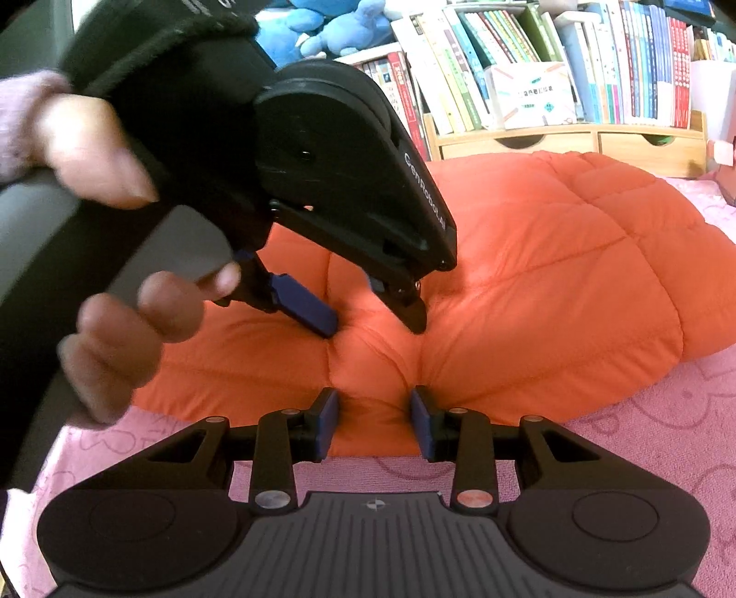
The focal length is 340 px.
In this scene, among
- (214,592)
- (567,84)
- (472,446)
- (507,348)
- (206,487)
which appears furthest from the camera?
(567,84)

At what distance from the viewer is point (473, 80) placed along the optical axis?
0.493 m

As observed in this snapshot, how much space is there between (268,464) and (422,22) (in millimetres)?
684

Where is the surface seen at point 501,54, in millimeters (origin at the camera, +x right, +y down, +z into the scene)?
(224, -470, 456)

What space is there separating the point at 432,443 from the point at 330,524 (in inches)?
2.00

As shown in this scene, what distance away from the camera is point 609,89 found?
1.343ft

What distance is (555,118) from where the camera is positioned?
1.482 feet

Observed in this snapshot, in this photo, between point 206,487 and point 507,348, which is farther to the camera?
point 507,348

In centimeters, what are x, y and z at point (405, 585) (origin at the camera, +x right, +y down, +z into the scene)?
(0.4, 3.7, 3.7)

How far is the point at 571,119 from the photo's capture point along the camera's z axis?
1.464 feet

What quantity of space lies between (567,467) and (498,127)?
628 millimetres

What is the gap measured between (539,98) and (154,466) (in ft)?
2.067

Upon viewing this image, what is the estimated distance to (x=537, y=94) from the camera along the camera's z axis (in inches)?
17.17

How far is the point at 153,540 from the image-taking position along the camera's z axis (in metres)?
0.038

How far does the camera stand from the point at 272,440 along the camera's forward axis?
0.078m

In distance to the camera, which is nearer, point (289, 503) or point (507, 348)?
point (289, 503)

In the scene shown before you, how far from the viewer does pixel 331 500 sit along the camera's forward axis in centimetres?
5.7

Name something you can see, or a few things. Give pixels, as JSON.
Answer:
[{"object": "jacket", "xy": [575, 276]}]
